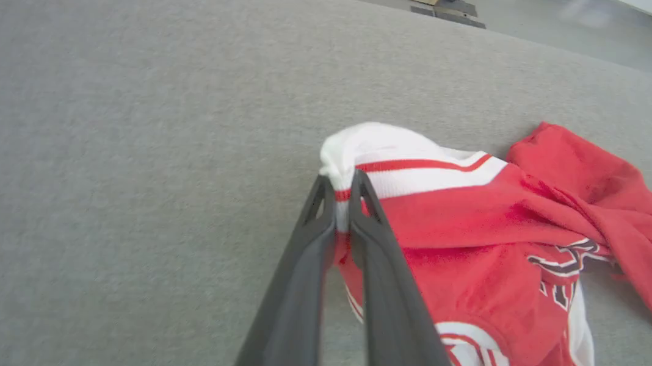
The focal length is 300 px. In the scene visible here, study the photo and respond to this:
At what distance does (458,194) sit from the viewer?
0.464ft

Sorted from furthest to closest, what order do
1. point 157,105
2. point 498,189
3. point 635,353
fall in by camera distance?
point 635,353
point 157,105
point 498,189

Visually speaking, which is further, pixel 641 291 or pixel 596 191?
pixel 596 191

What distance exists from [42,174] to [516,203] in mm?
266

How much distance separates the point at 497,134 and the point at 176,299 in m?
0.270

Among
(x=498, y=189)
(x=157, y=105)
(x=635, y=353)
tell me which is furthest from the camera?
(x=635, y=353)

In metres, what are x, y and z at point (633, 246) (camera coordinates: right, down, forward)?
(0.223, 0.047, 0.205)

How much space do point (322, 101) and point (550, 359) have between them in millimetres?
221

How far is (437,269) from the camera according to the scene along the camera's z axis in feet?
0.455

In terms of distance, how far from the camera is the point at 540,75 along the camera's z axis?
0.300 metres

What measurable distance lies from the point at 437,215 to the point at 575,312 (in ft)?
0.538

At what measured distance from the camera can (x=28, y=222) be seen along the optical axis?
161 millimetres

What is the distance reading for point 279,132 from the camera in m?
0.205

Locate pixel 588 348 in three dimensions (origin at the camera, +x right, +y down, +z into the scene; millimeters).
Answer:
(187, 118, 207)

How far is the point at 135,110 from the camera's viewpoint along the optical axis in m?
0.188

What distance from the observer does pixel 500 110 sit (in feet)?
0.867

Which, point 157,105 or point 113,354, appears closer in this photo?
point 113,354

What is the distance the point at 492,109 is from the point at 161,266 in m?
0.284

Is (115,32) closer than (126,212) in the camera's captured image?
No

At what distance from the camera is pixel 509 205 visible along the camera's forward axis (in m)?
0.153

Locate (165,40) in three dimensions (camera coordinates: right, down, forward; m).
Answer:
(-0.116, -0.103, 0.206)

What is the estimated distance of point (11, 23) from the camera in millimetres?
188

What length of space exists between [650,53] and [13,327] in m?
1.798
